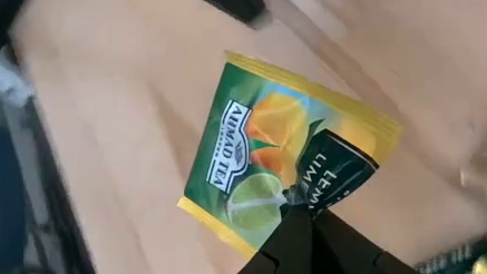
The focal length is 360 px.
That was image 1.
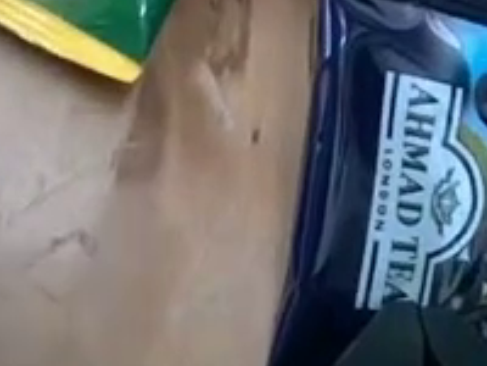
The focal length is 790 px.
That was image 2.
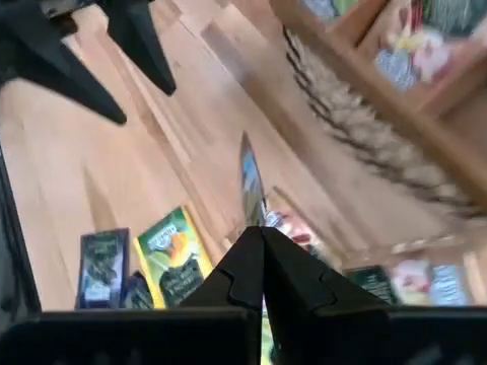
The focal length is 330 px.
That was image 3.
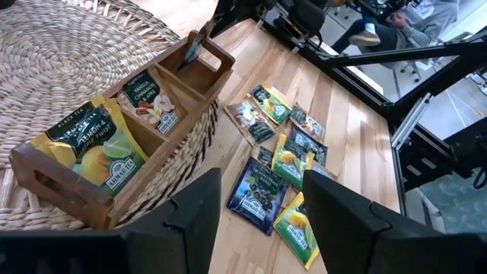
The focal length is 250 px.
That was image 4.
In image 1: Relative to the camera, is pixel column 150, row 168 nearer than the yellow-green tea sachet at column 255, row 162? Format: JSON {"result": false}
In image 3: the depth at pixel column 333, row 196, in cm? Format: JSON {"result_cm": 24.3}
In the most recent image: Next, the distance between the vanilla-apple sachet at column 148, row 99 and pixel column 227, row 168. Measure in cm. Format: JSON {"result_cm": 12.4}
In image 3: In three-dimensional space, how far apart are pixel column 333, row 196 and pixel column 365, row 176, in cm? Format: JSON {"result_cm": 2.6}
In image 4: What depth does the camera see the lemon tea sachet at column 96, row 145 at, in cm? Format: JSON {"result_cm": 19.7}
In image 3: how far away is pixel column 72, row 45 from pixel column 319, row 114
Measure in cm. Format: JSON {"result_cm": 36.3}
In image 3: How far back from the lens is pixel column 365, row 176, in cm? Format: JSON {"result_cm": 23.6}
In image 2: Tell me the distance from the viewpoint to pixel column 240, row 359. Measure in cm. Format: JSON {"result_cm": 12.6}
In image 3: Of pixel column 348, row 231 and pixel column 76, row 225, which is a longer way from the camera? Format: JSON {"result": "pixel column 76, row 225"}
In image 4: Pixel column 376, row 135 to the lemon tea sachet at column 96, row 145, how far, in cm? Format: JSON {"result_cm": 55.6}
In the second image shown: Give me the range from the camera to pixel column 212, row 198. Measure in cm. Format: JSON {"result_cm": 13.3}
